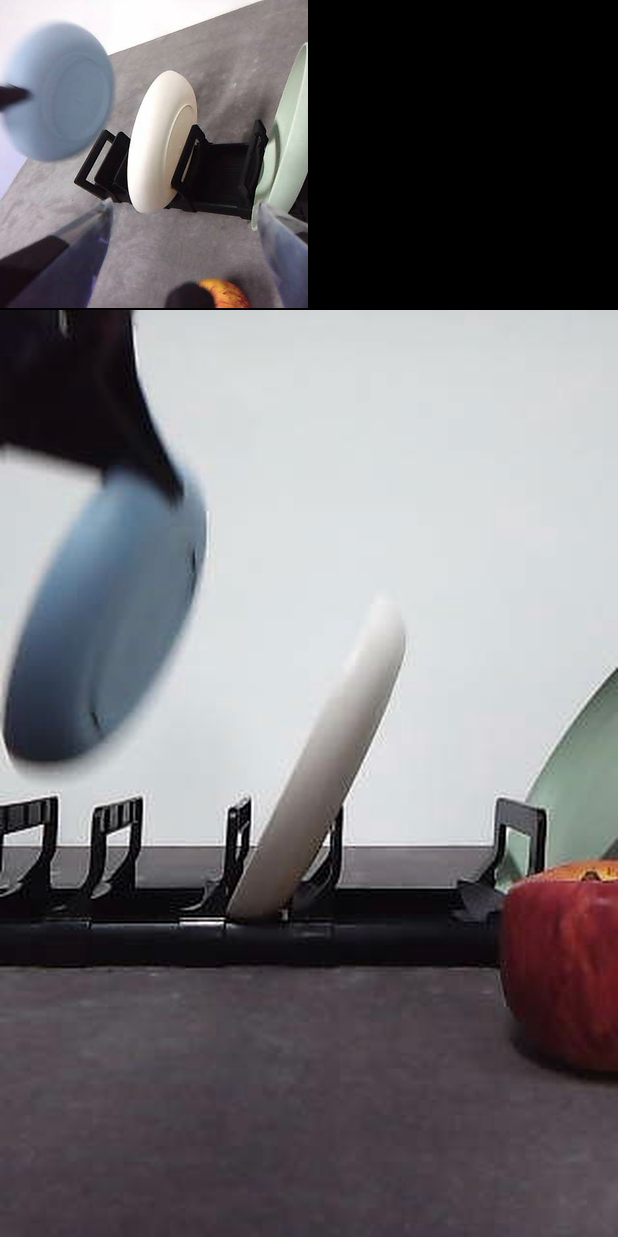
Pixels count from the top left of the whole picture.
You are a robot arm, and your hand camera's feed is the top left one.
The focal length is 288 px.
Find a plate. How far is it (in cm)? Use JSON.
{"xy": [59, 99], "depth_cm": 31.3}
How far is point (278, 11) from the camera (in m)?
0.613
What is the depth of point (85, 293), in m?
0.103
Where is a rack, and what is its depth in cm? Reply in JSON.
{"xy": [213, 180], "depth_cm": 45.1}
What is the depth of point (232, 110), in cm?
52.0
